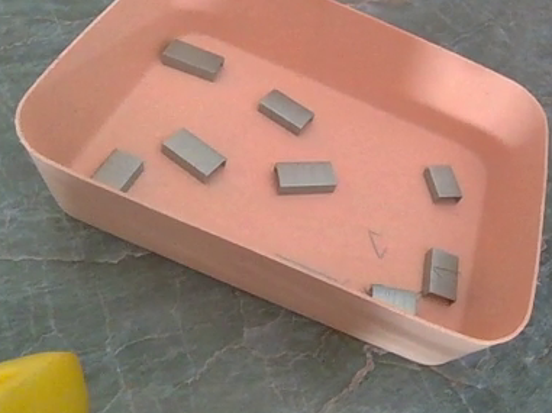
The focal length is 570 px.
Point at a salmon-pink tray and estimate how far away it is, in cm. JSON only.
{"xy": [399, 106], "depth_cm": 27.9}
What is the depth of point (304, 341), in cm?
20.6
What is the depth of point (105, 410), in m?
0.176
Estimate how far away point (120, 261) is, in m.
0.205
